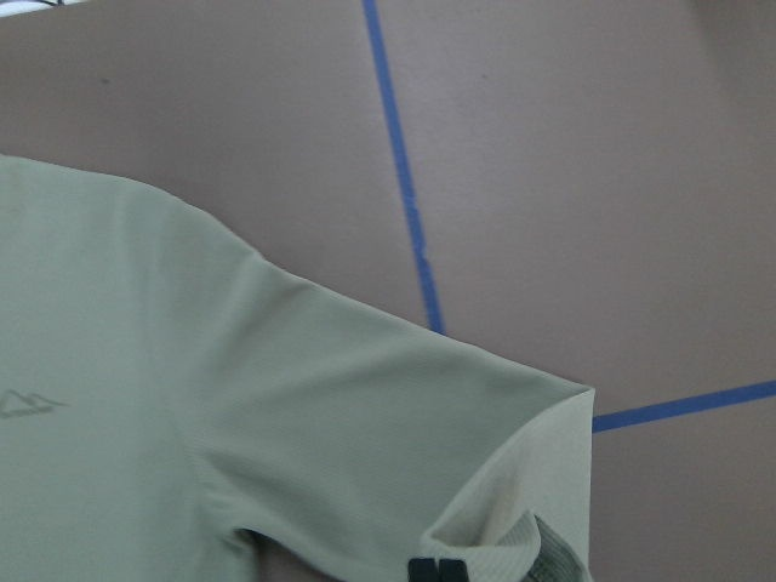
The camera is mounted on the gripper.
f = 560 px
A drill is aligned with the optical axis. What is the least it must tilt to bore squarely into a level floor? 13°.
